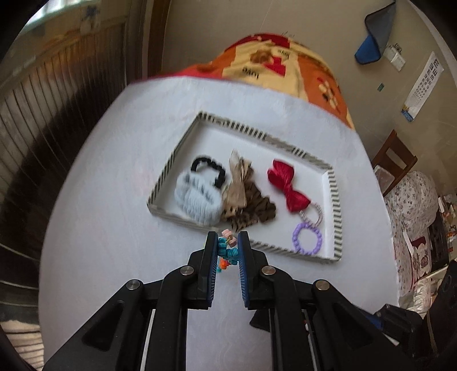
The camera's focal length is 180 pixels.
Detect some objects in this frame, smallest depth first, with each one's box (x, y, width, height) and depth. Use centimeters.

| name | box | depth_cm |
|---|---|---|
| light blue fluffy scrunchie | [174, 171, 49, 54] | 23.1 |
| beige bow scrunchie | [222, 150, 31, 70] | 24.0 |
| black hair tie | [191, 157, 35, 32] | 29.6 |
| purple beaded bracelet | [292, 222, 30, 33] | 30.0 |
| red bow hair tie | [267, 159, 44, 54] | 32.0 |
| white striped tray | [147, 112, 195, 150] | 35.4 |
| orange patterned blanket | [174, 34, 180, 95] | 46.2 |

